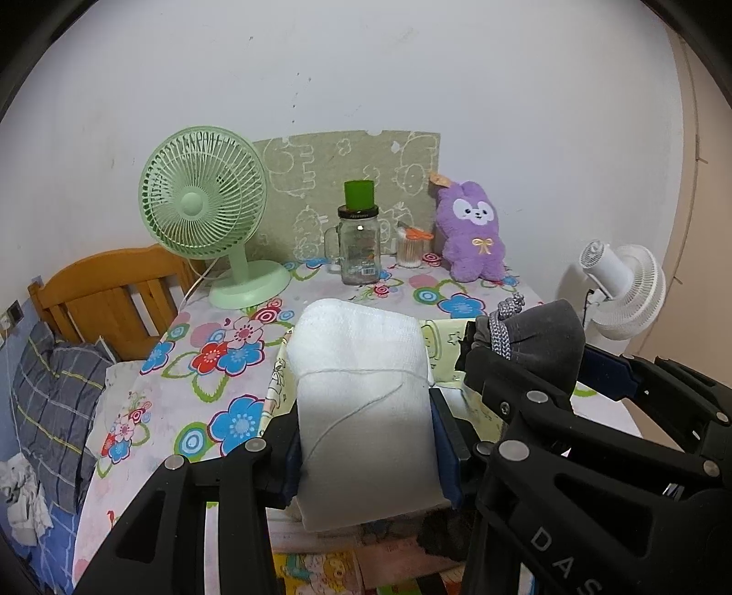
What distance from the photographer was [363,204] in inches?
17.58

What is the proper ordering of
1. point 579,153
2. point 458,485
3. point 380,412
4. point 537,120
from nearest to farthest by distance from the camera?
1. point 458,485
2. point 380,412
3. point 537,120
4. point 579,153

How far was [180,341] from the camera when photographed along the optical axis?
1.310ft

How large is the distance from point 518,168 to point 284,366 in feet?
2.16

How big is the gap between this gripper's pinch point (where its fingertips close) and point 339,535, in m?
0.14

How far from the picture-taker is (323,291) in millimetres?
508

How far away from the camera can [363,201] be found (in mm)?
443

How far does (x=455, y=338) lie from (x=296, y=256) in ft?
1.53

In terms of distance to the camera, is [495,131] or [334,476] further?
[495,131]

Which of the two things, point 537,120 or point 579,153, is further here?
point 579,153

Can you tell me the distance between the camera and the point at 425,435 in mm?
91

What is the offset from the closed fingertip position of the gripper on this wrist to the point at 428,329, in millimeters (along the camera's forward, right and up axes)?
(133, 57, 26)

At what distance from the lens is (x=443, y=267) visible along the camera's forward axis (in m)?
0.57

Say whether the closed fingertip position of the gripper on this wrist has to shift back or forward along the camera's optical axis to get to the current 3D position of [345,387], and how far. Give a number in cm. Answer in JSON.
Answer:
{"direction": "back", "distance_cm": 3.8}

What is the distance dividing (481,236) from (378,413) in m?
0.50

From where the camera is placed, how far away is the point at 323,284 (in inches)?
20.86

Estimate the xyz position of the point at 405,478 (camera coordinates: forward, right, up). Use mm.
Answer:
(82, 12, -52)

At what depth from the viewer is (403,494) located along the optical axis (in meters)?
0.08

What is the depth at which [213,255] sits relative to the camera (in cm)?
40.1

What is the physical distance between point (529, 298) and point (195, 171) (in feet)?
1.95

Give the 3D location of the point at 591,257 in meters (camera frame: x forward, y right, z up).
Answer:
(0.543, 0.568, 0.158)

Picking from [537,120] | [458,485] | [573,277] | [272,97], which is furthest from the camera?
[573,277]

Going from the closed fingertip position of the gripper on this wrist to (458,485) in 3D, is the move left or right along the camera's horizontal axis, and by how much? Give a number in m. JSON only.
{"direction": "right", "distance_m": 0.026}

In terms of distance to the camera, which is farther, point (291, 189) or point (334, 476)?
point (291, 189)

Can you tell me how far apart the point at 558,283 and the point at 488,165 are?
44.7cm

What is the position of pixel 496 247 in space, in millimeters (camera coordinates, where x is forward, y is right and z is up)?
(504, 251, 143)

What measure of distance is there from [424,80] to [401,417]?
24.47 inches
